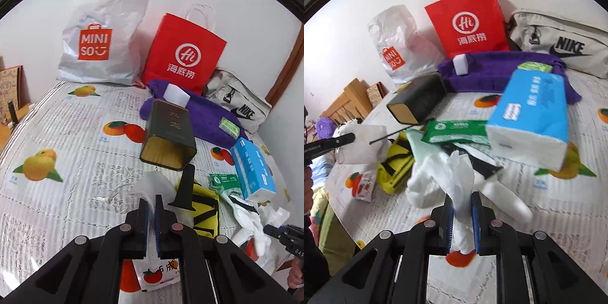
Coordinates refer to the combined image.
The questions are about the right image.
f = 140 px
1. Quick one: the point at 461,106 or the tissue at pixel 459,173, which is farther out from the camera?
The point at 461,106.
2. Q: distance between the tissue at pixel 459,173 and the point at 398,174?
5.0 inches.
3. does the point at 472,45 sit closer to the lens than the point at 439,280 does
No.
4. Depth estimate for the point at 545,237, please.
2.2 inches.
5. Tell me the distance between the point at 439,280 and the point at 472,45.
22.8 inches.
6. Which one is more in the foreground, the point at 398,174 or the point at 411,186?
The point at 411,186.
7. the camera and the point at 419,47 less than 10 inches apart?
No.
